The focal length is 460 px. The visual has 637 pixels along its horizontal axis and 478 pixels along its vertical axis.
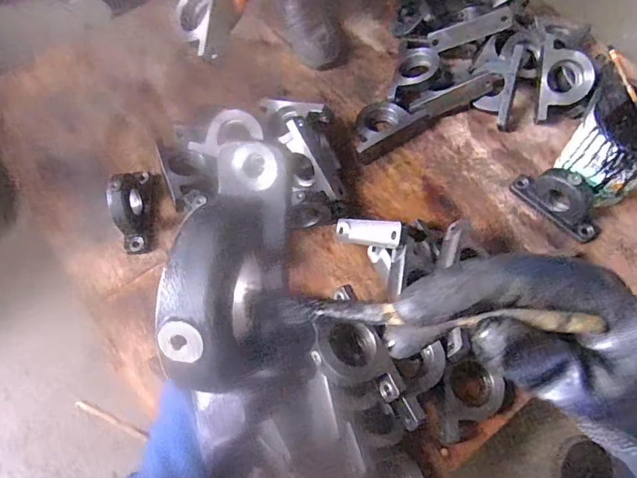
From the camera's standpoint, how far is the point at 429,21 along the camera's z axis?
0.87 m

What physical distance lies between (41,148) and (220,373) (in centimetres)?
79.8

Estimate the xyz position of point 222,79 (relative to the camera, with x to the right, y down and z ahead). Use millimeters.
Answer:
(-186, -310, 902)

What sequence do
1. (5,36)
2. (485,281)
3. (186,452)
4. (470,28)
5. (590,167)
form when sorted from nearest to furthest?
(485,281) → (186,452) → (590,167) → (470,28) → (5,36)

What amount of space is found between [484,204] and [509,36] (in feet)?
1.18

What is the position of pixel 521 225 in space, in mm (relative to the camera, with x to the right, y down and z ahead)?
(338, -22, 753)

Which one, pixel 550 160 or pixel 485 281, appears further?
pixel 550 160

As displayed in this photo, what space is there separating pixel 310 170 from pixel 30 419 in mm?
608

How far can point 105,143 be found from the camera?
0.87 m

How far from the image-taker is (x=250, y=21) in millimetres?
1042

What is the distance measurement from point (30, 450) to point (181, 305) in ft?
2.44

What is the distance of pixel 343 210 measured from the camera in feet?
2.55

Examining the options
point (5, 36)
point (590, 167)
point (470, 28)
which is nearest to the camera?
point (590, 167)

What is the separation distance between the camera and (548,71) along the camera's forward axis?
0.80 meters

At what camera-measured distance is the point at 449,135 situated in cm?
84.9

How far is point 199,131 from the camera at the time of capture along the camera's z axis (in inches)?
31.36

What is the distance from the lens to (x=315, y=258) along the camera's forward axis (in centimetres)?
77.4

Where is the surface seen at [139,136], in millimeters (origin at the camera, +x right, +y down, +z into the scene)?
(-332, -191, 873)

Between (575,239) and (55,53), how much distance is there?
103.4 cm

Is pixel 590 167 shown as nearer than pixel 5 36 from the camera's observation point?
Yes

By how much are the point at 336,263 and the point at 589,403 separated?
1.953 feet

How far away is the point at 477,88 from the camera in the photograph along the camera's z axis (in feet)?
2.70

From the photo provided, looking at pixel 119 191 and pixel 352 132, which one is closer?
pixel 119 191
